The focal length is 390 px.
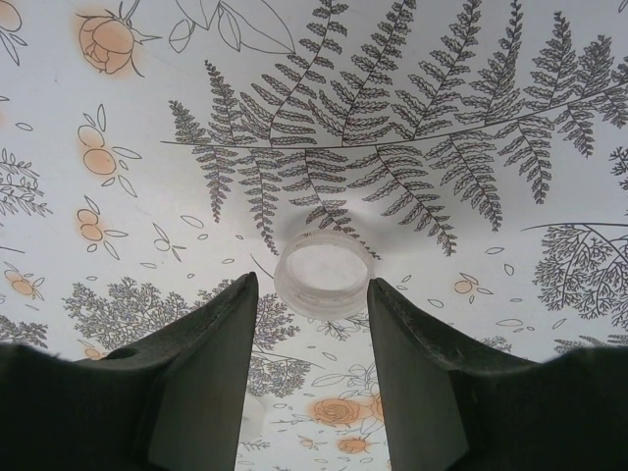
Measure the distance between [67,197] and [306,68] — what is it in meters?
0.113

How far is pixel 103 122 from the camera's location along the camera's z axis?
0.454 ft

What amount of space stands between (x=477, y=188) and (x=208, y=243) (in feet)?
0.360

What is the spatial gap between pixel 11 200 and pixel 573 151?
0.719 ft

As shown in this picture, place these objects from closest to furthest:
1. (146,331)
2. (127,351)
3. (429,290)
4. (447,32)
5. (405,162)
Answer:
(127,351), (447,32), (405,162), (429,290), (146,331)

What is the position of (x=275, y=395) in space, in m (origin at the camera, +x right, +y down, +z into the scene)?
(-0.024, 0.094, 0.224)

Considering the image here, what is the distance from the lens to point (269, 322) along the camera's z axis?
0.621 ft

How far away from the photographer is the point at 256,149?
139 millimetres

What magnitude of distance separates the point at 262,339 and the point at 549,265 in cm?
13.5

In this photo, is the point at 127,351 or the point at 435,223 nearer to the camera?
the point at 127,351

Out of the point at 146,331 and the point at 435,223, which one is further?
the point at 146,331

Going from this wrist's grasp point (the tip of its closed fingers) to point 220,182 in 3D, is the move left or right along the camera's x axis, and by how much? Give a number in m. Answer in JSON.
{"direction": "left", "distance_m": 0.035}

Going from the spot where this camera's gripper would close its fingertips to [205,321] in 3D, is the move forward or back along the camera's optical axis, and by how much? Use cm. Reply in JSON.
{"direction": "back", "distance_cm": 5.3}

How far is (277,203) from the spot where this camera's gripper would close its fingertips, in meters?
0.034

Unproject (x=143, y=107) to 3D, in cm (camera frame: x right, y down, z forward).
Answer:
(-6.0, -4.4, 13.4)

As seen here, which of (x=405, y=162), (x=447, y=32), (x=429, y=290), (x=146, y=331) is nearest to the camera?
(x=447, y=32)

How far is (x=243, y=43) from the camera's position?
11.9cm

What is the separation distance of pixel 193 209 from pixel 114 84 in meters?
0.052

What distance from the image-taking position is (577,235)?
0.146m

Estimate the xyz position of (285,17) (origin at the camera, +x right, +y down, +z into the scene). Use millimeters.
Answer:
(-9, -65, 114)

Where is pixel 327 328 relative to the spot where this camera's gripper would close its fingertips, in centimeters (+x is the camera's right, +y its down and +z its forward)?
(0.7, 2.7, 3.9)

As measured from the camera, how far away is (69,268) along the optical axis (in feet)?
0.596

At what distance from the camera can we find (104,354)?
21.8cm

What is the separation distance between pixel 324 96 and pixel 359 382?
0.500 ft

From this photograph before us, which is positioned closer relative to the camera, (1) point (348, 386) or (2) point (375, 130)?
(2) point (375, 130)

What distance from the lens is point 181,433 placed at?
6.7cm

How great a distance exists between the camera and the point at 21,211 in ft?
0.541
